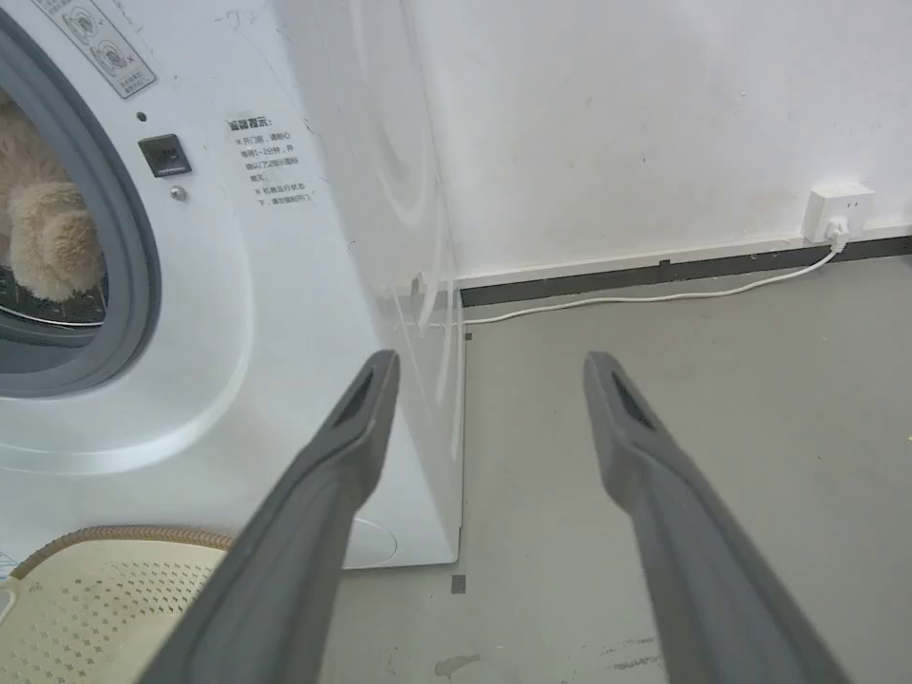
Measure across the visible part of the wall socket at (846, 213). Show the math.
Physical size ~ 10.7 cm
Endpoints: (806, 213), (870, 213)
Apparent size = 870 - 806 = 64 px
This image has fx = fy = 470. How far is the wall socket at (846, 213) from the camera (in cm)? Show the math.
Distance = focal length * physical size / apparent size = 470 * 10.7 / 64 = 78.6 cm
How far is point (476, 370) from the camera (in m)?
0.803
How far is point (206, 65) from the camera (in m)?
0.216
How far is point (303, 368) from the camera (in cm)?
33.1
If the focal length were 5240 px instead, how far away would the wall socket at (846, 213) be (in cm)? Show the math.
Distance = focal length * physical size / apparent size = 5240 * 10.7 / 64 = 876.1 cm
